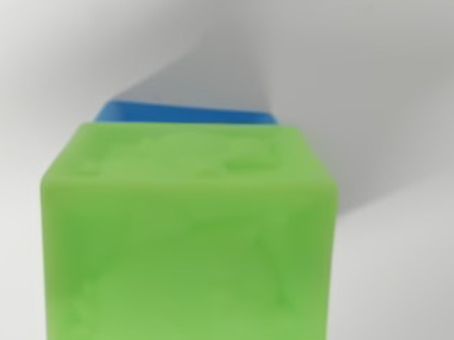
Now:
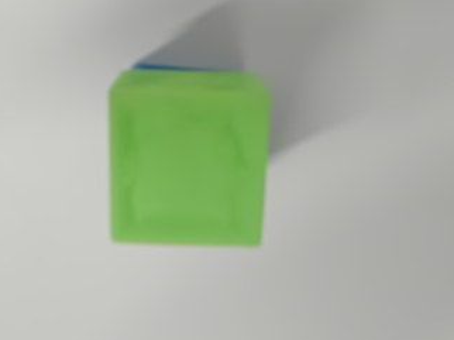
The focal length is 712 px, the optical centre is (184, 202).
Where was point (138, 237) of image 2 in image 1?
out of view
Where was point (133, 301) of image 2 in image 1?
out of view
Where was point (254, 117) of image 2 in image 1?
[307, 224]
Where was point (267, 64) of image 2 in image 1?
[303, 102]
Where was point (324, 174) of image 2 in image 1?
[383, 257]
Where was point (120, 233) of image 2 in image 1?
out of view
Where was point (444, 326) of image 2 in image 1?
out of view
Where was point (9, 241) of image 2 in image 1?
out of view
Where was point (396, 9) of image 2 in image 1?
out of view
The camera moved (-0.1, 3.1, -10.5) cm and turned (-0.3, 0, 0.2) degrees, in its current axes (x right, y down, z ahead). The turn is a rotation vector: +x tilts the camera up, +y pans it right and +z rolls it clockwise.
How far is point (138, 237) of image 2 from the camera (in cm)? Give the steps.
Same point in image 1: out of view, so can't triangulate
Estimated depth ≈ 24.7 cm
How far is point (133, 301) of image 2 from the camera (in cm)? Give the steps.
Same point in image 1: out of view, so can't triangulate
Estimated depth ≈ 37.0 cm
